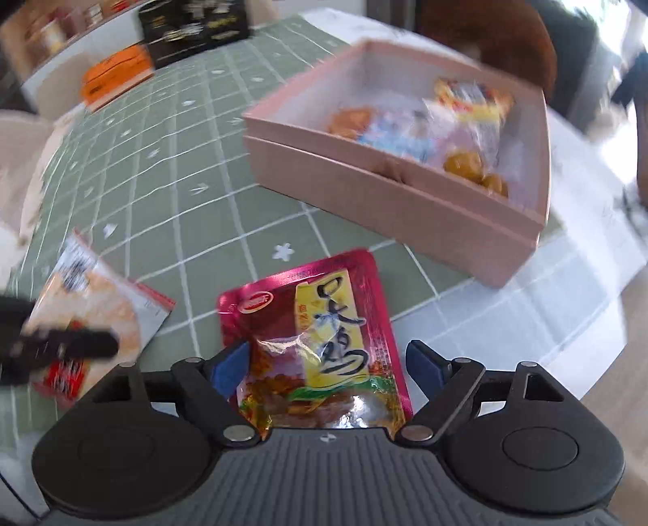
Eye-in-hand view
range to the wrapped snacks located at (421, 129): 0.19 metres
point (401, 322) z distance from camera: 0.17 metres
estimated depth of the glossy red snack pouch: 0.13 metres
